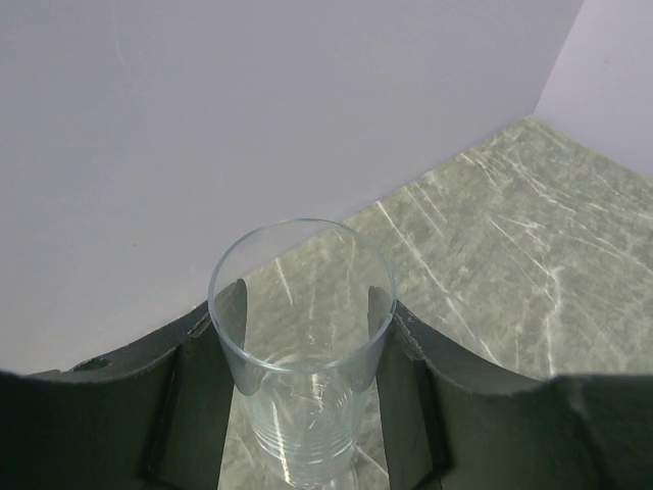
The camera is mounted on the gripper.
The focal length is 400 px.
depth at pixel (237, 160) - 315 millimeters.
camera depth of pixel (287, 18) - 268 millimeters.
camera range to pixel (504, 121) - 591 millimeters.
depth of pixel (613, 50) - 519 millimeters.
depth reading for pixel (459, 88) - 459 millimeters.
measured depth of pixel (405, 245) - 439 millimeters.
